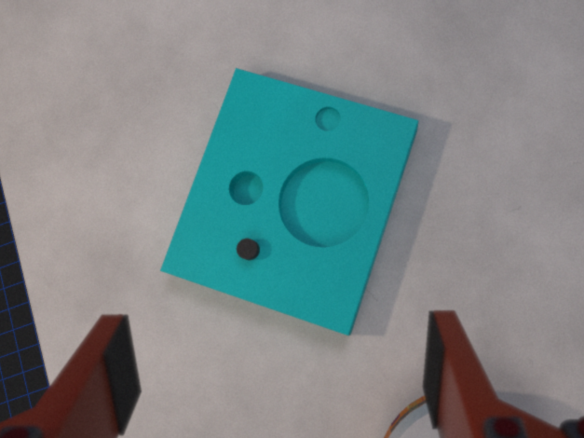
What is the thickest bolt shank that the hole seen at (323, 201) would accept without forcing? 0.050 m
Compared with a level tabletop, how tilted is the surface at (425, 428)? 0 degrees
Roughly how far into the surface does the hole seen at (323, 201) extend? 0.008 m
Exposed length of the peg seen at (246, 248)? 0.007 m
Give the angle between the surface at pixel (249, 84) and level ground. 0 degrees
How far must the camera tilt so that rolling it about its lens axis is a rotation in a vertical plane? 76 degrees
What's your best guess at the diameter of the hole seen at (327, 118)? 0.014 m
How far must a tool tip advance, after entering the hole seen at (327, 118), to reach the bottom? 0.003 m
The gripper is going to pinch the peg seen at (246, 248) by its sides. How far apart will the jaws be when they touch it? 0.011 m
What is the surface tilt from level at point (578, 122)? 0 degrees
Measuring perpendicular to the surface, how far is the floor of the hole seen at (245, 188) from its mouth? 0.010 m
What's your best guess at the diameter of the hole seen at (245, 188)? 0.019 m
